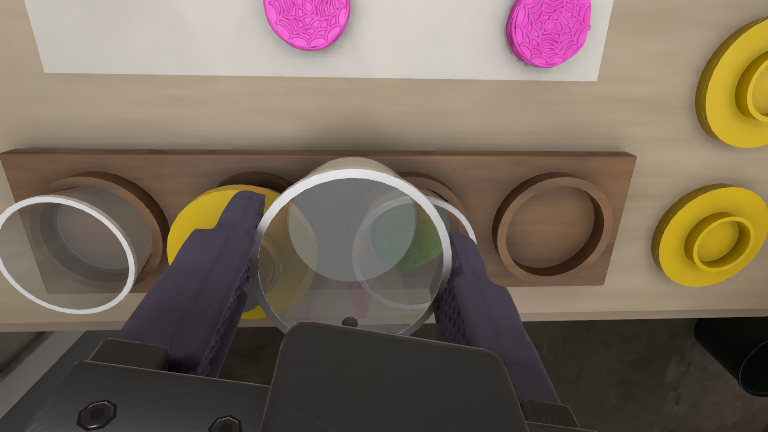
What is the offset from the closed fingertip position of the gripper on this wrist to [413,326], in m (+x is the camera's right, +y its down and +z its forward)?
(0.023, 0.031, -0.005)

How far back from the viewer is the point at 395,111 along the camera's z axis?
0.862ft

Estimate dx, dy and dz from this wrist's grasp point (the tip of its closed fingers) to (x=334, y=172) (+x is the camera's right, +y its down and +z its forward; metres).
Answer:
(-0.004, -0.025, -0.029)

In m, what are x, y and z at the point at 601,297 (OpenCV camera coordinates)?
(0.176, 0.066, 0.328)

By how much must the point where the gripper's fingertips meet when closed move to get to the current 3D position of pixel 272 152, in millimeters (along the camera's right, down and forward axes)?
(-59, -51, 99)

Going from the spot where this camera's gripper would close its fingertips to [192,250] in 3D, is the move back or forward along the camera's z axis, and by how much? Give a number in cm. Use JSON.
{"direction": "back", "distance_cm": 4.9}

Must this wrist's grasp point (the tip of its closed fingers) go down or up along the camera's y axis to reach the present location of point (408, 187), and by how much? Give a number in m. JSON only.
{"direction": "up", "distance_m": 0.020}

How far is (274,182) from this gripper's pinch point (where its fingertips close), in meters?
0.11

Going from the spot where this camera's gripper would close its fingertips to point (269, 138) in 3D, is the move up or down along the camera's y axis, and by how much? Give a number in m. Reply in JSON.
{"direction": "up", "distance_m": 0.061}

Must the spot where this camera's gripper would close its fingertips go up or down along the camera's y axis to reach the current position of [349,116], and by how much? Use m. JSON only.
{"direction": "up", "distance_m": 0.075}

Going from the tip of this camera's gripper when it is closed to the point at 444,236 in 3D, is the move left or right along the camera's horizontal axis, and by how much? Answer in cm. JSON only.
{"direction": "right", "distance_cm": 3.3}

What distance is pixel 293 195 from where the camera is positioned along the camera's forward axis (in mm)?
130

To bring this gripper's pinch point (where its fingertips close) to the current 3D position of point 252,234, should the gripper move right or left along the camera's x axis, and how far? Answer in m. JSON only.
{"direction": "left", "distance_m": 0.031}

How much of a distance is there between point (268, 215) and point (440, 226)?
5.7 centimetres

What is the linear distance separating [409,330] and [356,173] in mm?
64

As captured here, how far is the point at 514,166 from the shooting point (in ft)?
0.87

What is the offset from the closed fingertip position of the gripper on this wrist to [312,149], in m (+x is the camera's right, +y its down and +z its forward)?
(-0.035, -0.055, 0.111)

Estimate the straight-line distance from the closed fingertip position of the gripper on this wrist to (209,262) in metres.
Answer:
0.06

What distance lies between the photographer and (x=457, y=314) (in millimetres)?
130

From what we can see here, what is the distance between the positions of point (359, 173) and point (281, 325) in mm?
64
